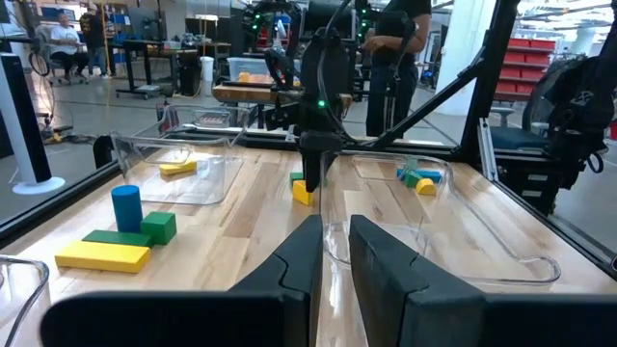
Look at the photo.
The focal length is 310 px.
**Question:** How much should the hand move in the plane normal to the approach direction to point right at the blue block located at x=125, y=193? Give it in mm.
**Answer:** left 230 mm, then down 89 mm

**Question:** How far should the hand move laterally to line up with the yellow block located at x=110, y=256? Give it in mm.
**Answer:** left 225 mm

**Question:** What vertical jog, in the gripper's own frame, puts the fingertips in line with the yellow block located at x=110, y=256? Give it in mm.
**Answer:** down 138 mm

